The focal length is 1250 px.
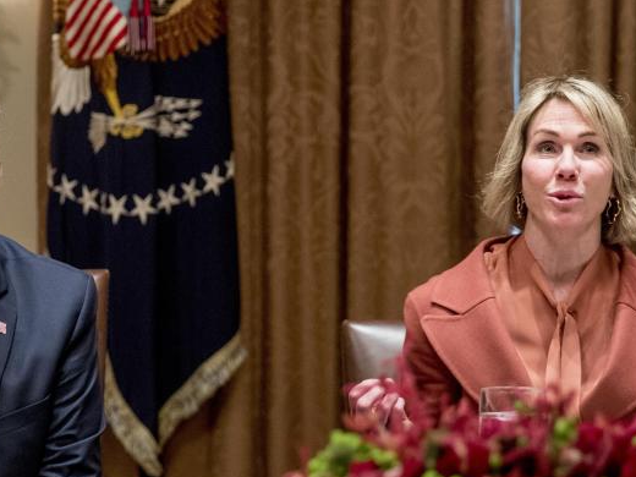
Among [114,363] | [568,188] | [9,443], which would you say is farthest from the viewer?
[114,363]

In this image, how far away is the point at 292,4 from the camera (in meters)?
3.67

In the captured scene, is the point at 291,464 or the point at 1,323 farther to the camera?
the point at 291,464

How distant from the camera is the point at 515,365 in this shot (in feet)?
8.09

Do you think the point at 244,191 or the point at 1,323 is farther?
the point at 244,191

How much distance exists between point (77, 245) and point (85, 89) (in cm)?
46

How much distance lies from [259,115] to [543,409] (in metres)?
2.75

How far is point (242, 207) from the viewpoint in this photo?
12.1 feet

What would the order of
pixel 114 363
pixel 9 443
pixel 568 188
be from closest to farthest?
1. pixel 9 443
2. pixel 568 188
3. pixel 114 363

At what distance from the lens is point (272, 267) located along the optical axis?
3687mm

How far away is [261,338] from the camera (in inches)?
148

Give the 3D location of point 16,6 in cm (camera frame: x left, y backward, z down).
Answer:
(93, -382, -72)

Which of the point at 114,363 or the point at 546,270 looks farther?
the point at 114,363

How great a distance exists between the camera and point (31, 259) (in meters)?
2.35

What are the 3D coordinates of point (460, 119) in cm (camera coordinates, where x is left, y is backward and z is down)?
(-42, -374, -35)

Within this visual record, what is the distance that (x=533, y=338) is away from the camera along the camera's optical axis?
8.31 feet

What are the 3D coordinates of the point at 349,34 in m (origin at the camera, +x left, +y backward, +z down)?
(-0.09, -3.72, -0.60)

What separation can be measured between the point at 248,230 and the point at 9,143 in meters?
0.82

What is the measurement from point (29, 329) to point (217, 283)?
4.88 feet

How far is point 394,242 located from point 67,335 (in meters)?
1.59

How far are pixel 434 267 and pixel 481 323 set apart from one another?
3.81ft

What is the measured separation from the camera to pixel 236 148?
3.67 meters

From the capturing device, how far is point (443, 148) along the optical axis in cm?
365
